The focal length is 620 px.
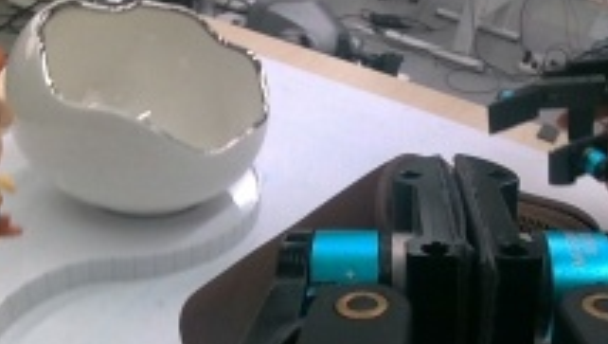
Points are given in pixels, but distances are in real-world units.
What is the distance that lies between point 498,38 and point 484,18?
1.033ft

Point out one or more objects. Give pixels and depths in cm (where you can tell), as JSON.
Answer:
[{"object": "white stand", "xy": [7, 302], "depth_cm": 29.9}, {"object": "white egg-shaped bowl", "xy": [137, 100]}, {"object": "brown oval pouch", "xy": [234, 305]}]

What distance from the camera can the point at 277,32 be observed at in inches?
83.13

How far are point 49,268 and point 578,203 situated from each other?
1.274ft

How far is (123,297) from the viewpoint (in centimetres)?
32.7

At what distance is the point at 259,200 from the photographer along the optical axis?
412 mm

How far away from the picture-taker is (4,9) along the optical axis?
95.13 inches

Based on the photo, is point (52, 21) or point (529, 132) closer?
point (52, 21)

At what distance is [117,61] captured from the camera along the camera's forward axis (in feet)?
1.297

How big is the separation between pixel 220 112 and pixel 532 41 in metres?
3.137

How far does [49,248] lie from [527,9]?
151.98 inches

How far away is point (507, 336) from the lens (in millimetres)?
81

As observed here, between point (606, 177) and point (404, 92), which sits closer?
point (606, 177)

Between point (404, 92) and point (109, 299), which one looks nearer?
point (109, 299)

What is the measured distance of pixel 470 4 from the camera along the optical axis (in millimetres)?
2742

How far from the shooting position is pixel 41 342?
29.4cm

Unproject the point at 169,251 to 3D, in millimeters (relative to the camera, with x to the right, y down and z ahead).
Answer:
(-70, 43, 343)

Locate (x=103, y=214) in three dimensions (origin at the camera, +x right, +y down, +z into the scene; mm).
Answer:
(-108, 24, 360)
